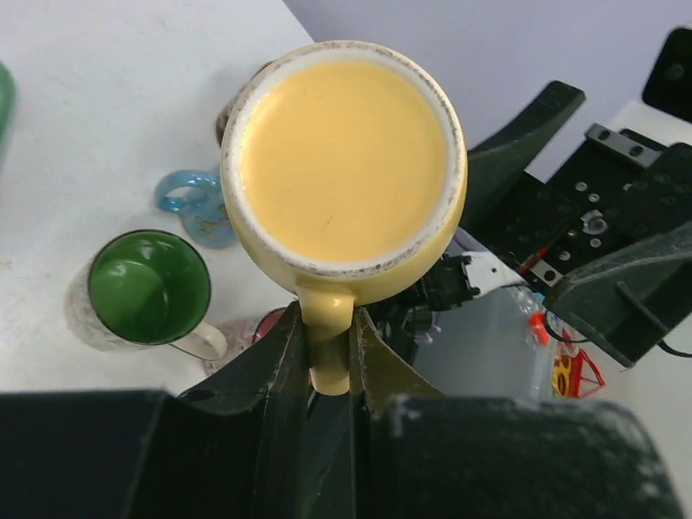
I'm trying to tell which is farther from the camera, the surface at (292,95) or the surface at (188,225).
surface at (188,225)
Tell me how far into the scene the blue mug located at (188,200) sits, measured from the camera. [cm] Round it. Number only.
46
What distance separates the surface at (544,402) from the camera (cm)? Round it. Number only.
3
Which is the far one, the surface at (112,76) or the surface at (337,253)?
surface at (112,76)
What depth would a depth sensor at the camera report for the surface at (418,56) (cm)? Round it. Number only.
73
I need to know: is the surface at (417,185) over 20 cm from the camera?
nope
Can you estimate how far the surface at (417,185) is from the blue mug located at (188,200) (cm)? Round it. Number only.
41
